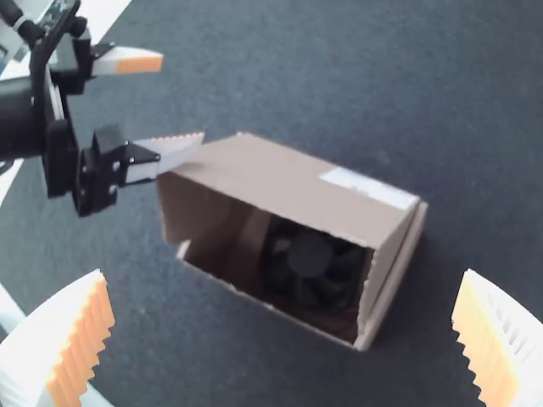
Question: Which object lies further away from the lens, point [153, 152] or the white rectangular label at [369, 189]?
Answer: Of point [153, 152] and the white rectangular label at [369, 189], the one sitting further away is the white rectangular label at [369, 189].

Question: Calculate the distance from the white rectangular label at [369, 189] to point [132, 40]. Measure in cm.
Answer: The white rectangular label at [369, 189] and point [132, 40] sit about 45.6cm from each other.

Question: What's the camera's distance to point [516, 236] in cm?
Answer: Looking through the camera, point [516, 236] is about 40.7cm away.

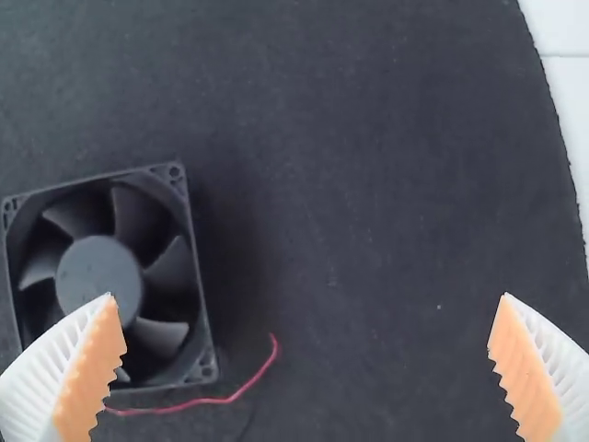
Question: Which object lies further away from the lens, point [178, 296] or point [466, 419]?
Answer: Of point [178, 296] and point [466, 419], the one sitting further away is point [466, 419].

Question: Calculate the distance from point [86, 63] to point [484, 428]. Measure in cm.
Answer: Point [86, 63] and point [484, 428] sit about 29.3cm from each other.

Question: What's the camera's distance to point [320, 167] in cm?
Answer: Looking through the camera, point [320, 167] is about 24.3cm away.

